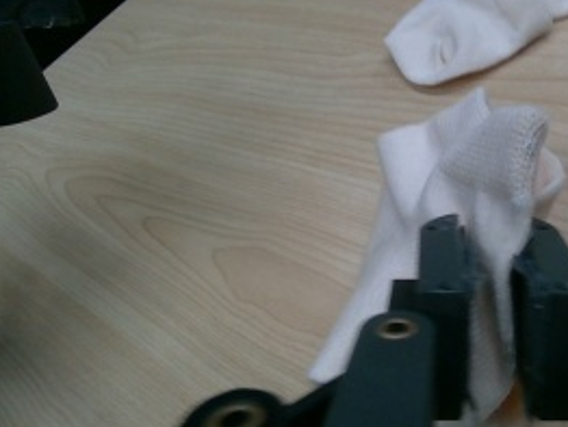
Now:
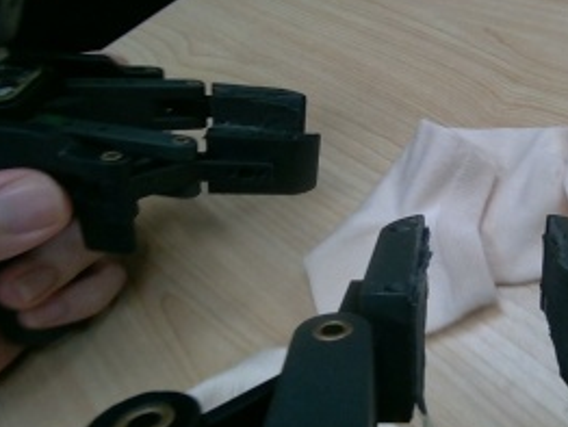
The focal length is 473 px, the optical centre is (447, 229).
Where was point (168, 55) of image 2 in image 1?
[116, 50]
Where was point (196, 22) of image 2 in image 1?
[137, 20]
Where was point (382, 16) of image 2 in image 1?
out of view
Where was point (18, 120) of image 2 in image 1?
out of view
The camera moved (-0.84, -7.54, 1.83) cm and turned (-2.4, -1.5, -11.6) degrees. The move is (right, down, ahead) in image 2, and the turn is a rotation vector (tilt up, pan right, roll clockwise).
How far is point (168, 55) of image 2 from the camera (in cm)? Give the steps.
In image 1: (116, 50)
Lens distortion: small
With the camera's turn undone = (116, 50) rotated by (2.4, 1.5, 11.6) degrees = (172, -32)
Disparity in y = -32 - 55 = -87 px
Pixels from centre = -32 - 229 = -261 px
Depth = (focal length * move down - pixels from centre * move ahead) / disparity = (473 * (-7.54) - (-261) * 1.83) / (-87) = (-3566.42 - (-477.63)) / (-87) = -3088.79 / (-87) = 35.5 cm
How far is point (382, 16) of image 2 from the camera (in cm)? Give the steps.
In image 1: out of view, so can't triangulate
Depth by eye ≈ 31.5 cm
